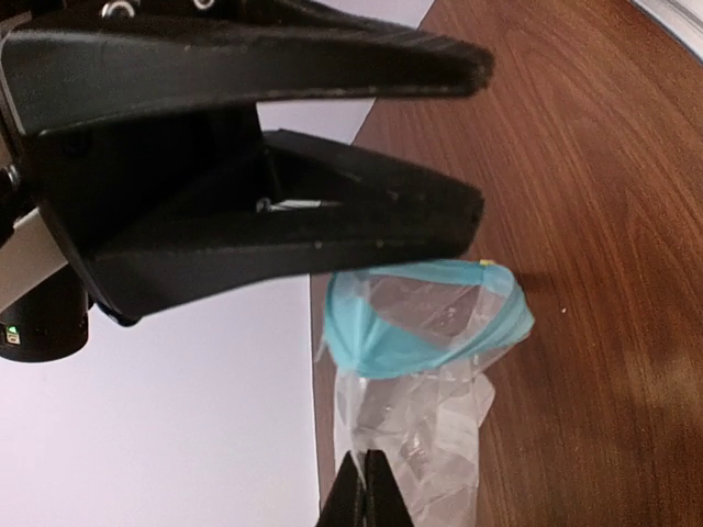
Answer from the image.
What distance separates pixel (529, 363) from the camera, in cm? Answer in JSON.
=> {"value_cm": 22.8}
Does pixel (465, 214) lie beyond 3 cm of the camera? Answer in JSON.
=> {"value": true}
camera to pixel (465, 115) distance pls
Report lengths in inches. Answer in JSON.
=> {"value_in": 12.8}
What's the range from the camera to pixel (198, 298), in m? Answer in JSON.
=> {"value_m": 0.066}
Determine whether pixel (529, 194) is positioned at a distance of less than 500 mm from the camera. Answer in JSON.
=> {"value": true}
